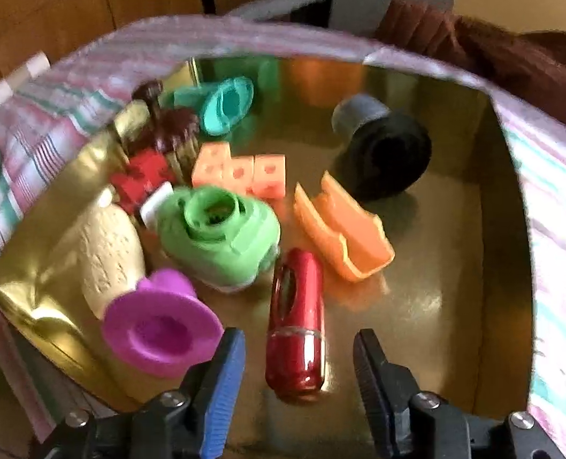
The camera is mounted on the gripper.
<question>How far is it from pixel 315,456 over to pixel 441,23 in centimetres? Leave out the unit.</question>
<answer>48.5</answer>
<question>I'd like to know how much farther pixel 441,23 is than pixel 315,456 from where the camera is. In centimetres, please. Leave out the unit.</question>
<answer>22.0</answer>
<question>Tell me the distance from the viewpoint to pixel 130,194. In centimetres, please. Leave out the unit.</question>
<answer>19.1</answer>
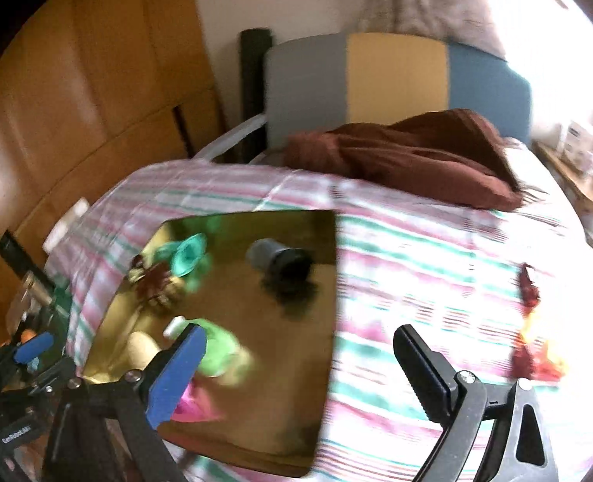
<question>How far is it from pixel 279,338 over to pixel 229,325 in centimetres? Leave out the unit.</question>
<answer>6.1</answer>
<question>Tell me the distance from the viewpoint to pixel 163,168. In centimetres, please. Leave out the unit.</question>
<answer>68.6</answer>
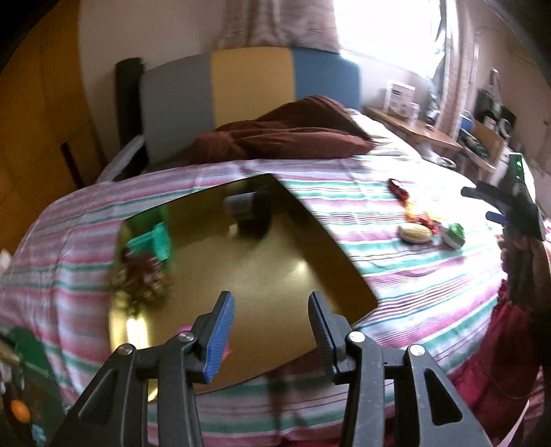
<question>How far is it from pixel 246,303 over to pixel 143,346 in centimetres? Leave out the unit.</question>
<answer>14.7</answer>
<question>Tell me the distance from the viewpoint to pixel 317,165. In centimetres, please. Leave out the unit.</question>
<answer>48.5</answer>
